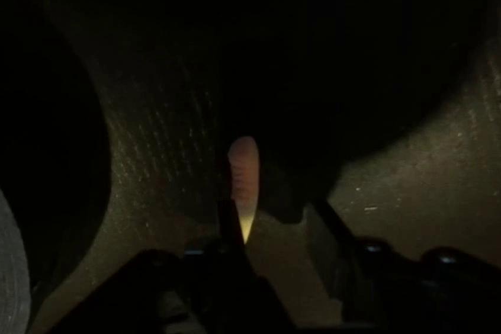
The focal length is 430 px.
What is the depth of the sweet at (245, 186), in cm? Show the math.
Physical size ≈ 4.2 cm
Opposite edges: (242, 137), (249, 235)
Size in pixels = √((249 − 242)² + (235 − 137)²) = 98 px
Distance from the camera = focal length × physical size ÷ size in pixels = 430 × 4.2 ÷ 98 = 18.4 cm
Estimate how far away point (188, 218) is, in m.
0.186
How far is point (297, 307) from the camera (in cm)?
20.2
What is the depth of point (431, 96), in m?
0.168
